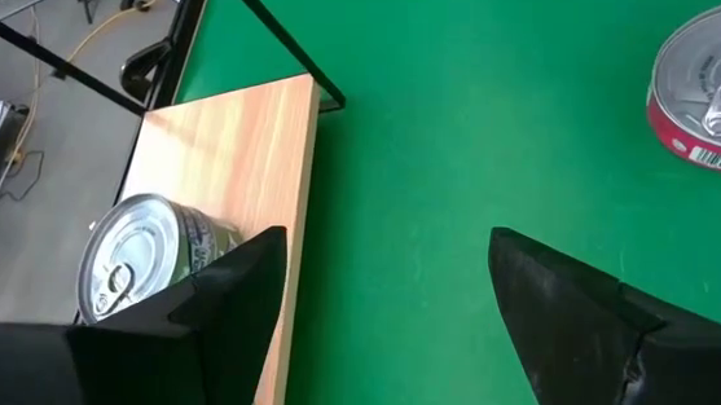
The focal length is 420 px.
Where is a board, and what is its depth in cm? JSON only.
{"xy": [229, 154], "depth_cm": 33.2}
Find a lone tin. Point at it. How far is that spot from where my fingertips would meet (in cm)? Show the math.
Where the fingertips would meet: at (388, 249), depth ~ 11.0 cm
Lone tin: at (715, 83), depth ~ 20.6 cm
Forward = object depth - fingertip depth = 20.6 - 11.0 = 9.6 cm
Right of the fingertips ~ 17.2 cm
Down from the fingertips ~ -6.5 cm
Distance = sqrt(forward**2 + right**2 + down**2) = sqrt(9.6**2 + 17.2**2 + (-6.5)**2) = 20.7 cm
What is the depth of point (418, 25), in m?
0.347
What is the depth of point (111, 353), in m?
0.043
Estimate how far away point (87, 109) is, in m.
2.287
